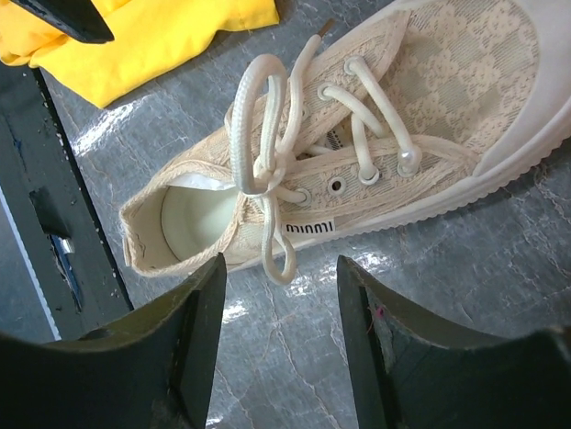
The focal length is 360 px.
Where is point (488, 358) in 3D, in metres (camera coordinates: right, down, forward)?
(0.025, 0.018, 0.044)

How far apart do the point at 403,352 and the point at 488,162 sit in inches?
4.23

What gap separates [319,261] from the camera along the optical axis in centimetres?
23.3

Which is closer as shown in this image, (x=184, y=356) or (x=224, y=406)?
(x=184, y=356)

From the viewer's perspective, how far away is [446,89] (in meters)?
0.156

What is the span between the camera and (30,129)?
0.348 metres

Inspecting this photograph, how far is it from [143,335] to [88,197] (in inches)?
11.94

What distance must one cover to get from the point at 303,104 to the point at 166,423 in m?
0.127

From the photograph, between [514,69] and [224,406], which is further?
[224,406]

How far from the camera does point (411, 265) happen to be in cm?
20.8

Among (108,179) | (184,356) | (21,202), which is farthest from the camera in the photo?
(21,202)

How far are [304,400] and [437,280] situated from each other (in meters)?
0.130

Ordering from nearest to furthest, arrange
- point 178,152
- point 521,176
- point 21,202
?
point 521,176
point 178,152
point 21,202

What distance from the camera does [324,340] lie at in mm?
240

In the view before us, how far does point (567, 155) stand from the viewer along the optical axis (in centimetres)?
16.9

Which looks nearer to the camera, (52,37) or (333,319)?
(333,319)

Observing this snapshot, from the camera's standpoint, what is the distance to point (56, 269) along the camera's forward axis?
35.5 cm

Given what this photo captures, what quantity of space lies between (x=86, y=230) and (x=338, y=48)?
0.287m

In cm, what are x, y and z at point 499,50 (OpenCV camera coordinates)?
(8.2, -6.2, 13.6)

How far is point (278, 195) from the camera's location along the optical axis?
158 millimetres

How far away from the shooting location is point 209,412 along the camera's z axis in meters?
0.297

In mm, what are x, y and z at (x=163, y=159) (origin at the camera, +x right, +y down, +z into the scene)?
(-95, -43, 280)
